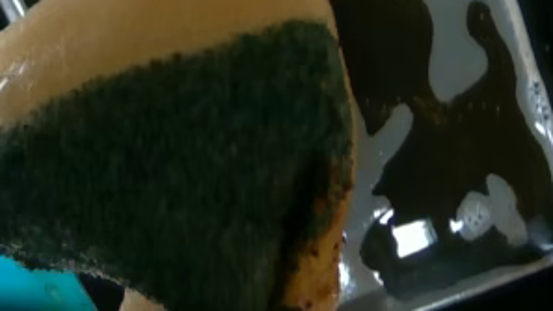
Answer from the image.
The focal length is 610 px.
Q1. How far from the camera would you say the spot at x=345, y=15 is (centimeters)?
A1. 21.8

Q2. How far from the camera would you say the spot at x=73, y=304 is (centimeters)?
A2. 24.8

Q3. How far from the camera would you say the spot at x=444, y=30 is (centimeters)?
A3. 22.3

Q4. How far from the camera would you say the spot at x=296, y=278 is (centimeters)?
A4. 8.7

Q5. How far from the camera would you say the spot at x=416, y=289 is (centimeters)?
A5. 26.1

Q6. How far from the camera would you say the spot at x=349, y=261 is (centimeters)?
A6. 25.3

